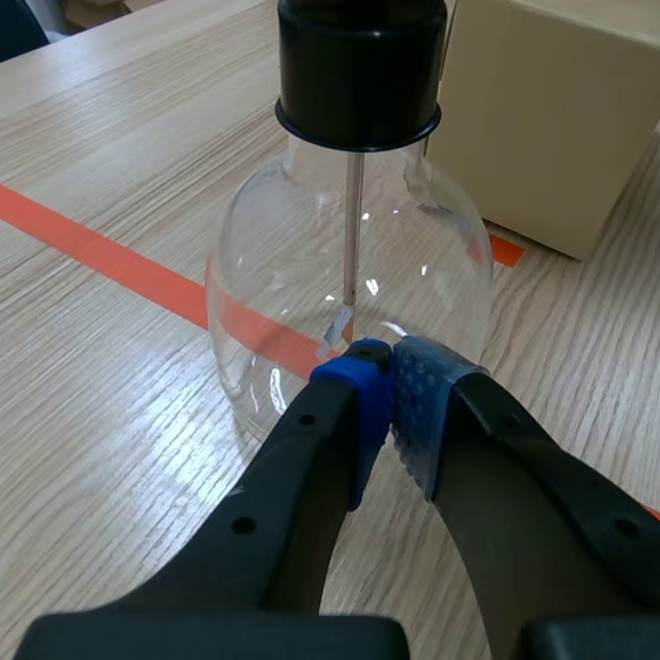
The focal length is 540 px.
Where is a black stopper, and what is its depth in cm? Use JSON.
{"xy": [358, 62], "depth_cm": 10.6}
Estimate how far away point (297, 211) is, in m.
0.128
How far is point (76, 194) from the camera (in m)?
0.286
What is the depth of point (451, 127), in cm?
26.2
